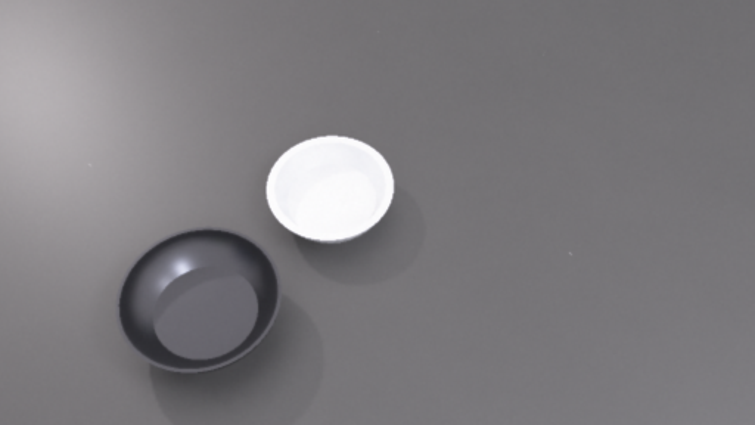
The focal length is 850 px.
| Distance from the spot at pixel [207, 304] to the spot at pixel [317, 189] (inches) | 3.6 inches |
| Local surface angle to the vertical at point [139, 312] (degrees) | 44 degrees |
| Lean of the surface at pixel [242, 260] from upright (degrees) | 44 degrees |
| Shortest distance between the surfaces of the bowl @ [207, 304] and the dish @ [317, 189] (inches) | 0.8 inches |
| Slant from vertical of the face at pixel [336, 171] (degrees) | 89 degrees |
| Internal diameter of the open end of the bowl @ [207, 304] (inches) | 3.1 inches |
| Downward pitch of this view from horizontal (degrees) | 56 degrees |
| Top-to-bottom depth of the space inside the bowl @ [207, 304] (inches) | 0.7 inches |
